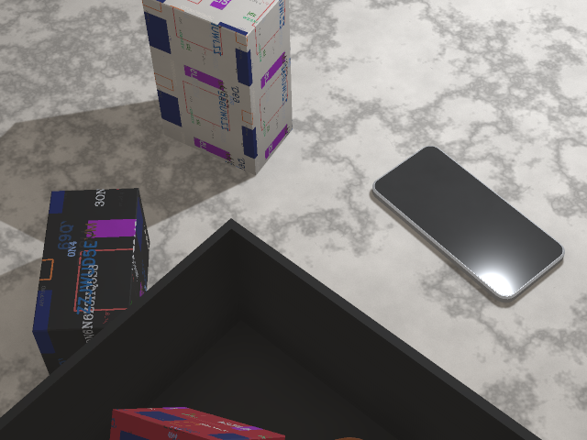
> Looking at this photo, what's the depth of the point at (162, 401), in mm? Reply in plain English.
793 mm.
> Looking at this photo, what's the depth of the phone seen at (469, 223), in mm? Reply in plain English.
883 mm.
> Looking at this photo, what's the depth of the box seen at (88, 268), in mm? Reply in plain English.
784 mm.
> Looking at this photo, what's the depth of the point at (181, 334), in mm? Reply in plain English.
770 mm.
